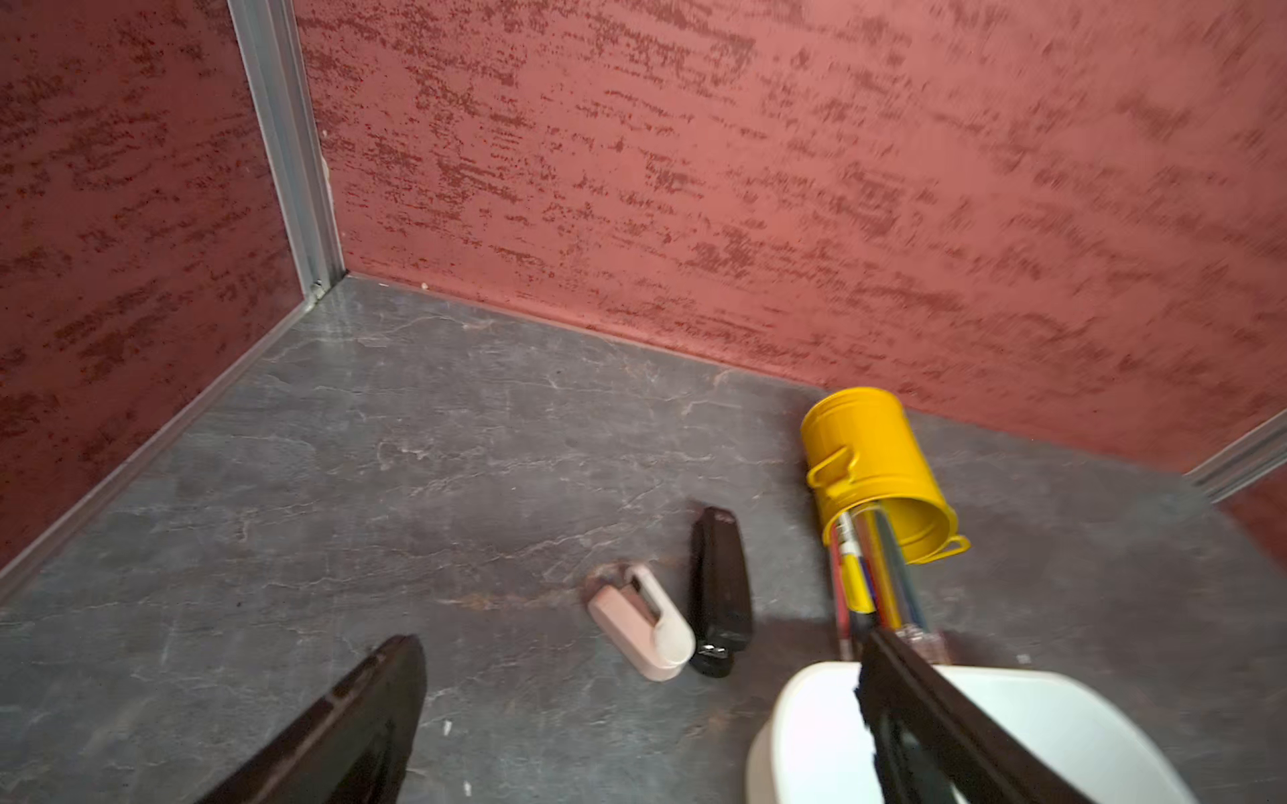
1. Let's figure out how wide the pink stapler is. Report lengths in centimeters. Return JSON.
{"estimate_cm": 4.2}
